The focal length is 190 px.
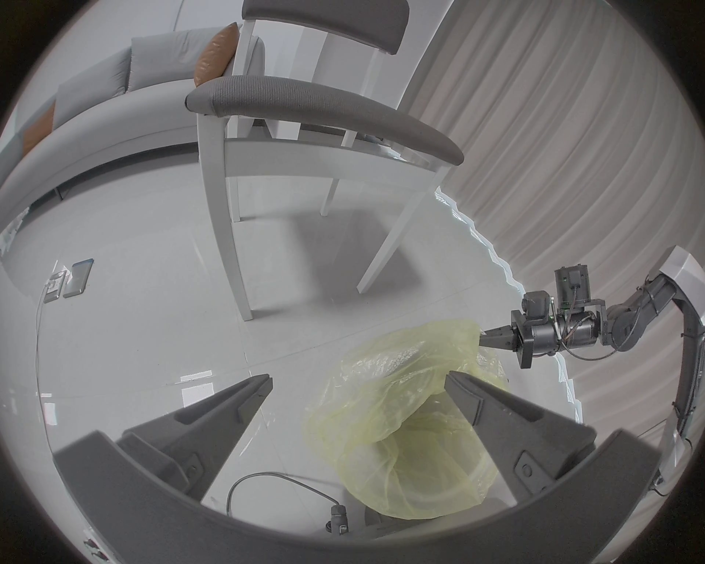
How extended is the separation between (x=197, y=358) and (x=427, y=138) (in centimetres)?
57.8

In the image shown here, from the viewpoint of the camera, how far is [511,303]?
892mm

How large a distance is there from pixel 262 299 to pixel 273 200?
0.455 m

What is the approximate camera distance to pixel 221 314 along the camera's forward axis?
0.408 meters

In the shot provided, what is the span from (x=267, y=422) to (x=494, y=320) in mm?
931

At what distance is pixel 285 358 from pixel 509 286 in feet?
4.247

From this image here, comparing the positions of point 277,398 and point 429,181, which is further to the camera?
point 277,398

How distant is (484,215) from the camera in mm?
1155

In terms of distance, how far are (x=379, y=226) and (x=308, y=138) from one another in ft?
3.597

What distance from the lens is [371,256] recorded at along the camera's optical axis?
0.698 metres

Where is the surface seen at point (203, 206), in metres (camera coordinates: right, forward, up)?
(-0.563, 0.571, 0.290)

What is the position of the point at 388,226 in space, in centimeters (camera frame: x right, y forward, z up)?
(16.5, 85.7, 26.3)

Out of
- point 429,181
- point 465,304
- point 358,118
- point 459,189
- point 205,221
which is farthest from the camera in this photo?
point 459,189

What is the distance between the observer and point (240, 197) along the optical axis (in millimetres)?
656

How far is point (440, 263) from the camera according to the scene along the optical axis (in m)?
0.828

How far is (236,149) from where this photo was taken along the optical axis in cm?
14.5

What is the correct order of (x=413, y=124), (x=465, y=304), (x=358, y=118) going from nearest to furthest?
(x=358, y=118)
(x=413, y=124)
(x=465, y=304)

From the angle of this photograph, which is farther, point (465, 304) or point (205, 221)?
point (465, 304)

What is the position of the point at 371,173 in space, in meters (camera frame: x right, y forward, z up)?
(0.025, 0.242, 0.152)

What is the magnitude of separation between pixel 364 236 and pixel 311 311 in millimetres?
396

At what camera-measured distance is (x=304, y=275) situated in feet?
1.817

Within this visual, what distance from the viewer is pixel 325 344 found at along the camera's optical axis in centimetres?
46.0

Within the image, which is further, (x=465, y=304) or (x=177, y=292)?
(x=465, y=304)
